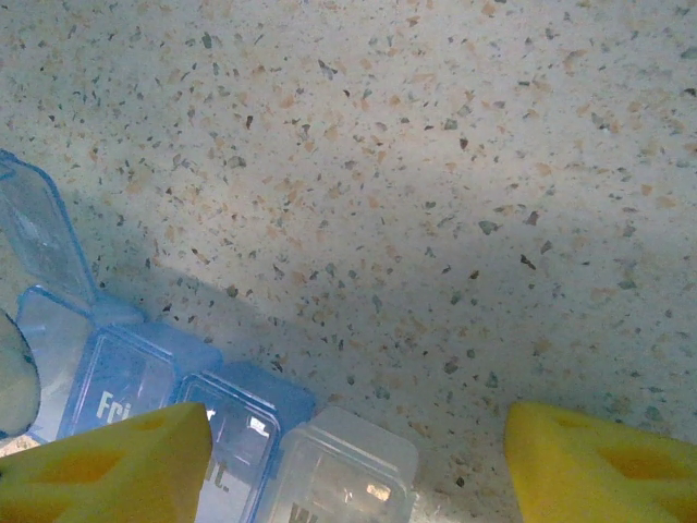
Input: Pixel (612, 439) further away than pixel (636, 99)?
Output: no
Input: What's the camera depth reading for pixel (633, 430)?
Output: 7.5 centimetres
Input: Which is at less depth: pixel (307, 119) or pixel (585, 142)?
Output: pixel (585, 142)
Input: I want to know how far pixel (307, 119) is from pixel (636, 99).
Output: 7.8 centimetres
